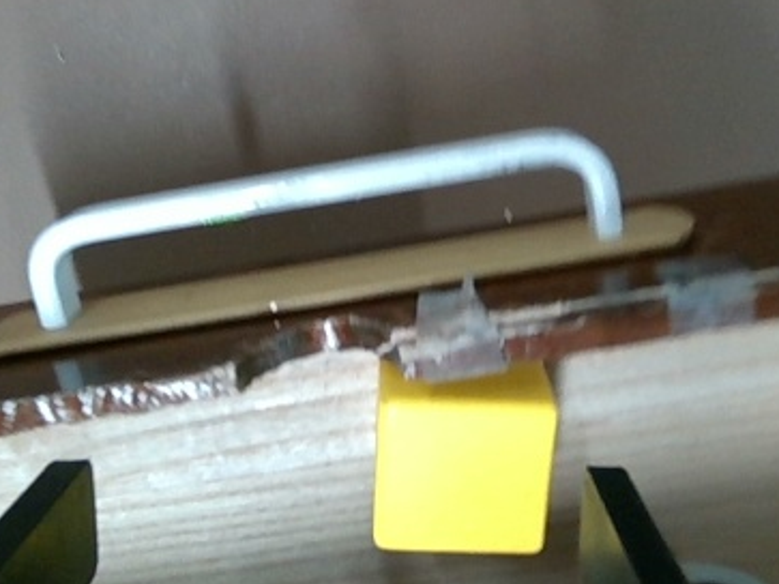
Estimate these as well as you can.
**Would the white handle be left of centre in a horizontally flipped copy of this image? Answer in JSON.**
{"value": "yes"}

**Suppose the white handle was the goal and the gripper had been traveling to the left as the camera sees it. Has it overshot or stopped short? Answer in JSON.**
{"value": "overshot"}

